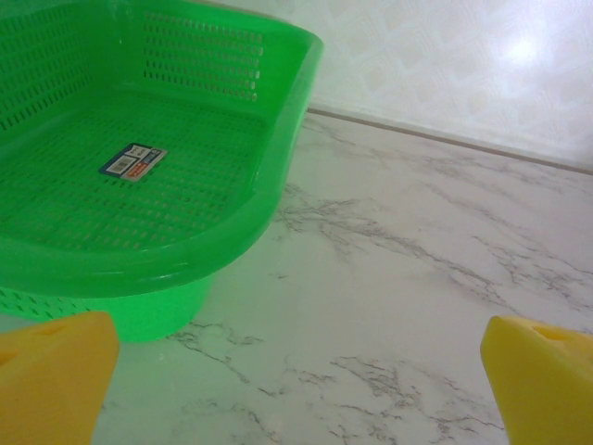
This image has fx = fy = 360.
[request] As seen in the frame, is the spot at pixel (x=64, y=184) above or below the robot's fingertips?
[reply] above
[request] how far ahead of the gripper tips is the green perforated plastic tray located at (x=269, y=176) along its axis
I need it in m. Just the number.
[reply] 0.084
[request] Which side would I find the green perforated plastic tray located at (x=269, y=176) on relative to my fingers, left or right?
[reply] left
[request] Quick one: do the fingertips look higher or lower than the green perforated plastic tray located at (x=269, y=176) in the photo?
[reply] lower
